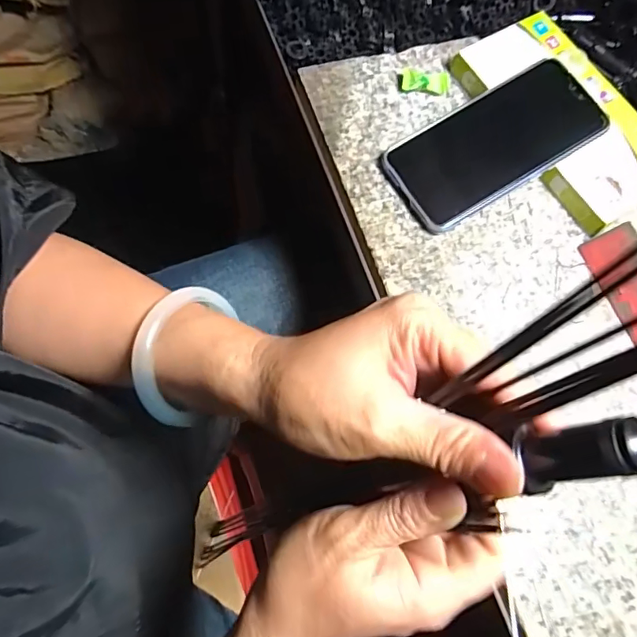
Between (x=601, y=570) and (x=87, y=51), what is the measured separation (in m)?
1.256

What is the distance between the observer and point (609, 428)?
0.153 metres

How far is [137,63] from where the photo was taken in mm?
1100

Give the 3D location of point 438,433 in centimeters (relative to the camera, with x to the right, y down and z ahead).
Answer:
(4.2, 4.1, 17.6)

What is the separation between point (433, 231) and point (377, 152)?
77 millimetres

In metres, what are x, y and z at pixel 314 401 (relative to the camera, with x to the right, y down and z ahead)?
(-0.001, 0.031, 0.185)

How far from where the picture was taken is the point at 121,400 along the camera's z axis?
30.8 centimetres

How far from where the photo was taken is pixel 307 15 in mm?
419

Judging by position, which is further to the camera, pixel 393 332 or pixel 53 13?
pixel 53 13

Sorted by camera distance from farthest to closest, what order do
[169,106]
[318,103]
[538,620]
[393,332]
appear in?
1. [169,106]
2. [318,103]
3. [538,620]
4. [393,332]

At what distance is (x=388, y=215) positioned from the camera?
0.360 meters

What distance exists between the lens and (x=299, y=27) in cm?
41.7

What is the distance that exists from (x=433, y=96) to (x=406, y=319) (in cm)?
28.4

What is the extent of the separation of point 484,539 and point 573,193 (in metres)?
0.279

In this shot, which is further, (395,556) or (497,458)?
(395,556)

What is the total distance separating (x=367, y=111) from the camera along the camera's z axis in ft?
1.284

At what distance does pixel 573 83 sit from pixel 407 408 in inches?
13.04

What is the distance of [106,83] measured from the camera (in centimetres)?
115.4

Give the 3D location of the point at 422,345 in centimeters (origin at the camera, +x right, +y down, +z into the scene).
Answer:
(3.9, 1.0, 18.8)

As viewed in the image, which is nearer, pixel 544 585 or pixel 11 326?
pixel 11 326

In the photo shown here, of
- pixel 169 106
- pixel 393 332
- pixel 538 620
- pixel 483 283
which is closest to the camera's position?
pixel 393 332

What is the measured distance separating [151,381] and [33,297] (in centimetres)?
8.1

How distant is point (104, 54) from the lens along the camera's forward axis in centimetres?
107.7
